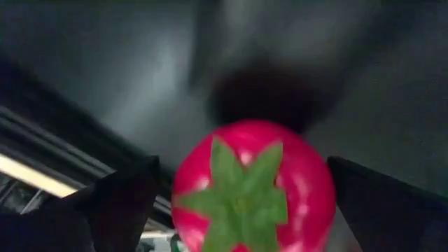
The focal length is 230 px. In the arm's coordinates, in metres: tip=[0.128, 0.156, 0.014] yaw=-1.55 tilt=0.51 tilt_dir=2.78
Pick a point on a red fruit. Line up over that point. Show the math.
Red fruit: at (253, 188)
Where the gripper would land: (252, 129)
Gap right in the image ≈ 0.004 m
Gap up in the image ≈ 0.020 m (as if seen from straight overhead; perspective puts the point's pixel below the landing spot)
Image right, in the arm's axes = (cos(yaw), sin(yaw)) = (cos(-1.55), sin(-1.55)) = (0.021, -1.000)
Image up, in the arm's axes = (-sin(yaw), cos(yaw)) = (1.000, 0.021)
Move = gap right * image right + gap up * image up = 0.004 * (0.021, -1.000) + 0.020 * (1.000, 0.021) = (0.020, -0.004) m
Target = tip + move = (0.128, 0.156) + (0.020, -0.004) = (0.148, 0.152) m
Distance to move = sqrt(0.020^2 + (-0.004)^2) = 0.02040 m
Lined up to begin with (within 0.02 m)? 0.02040 >= 0.02, so no
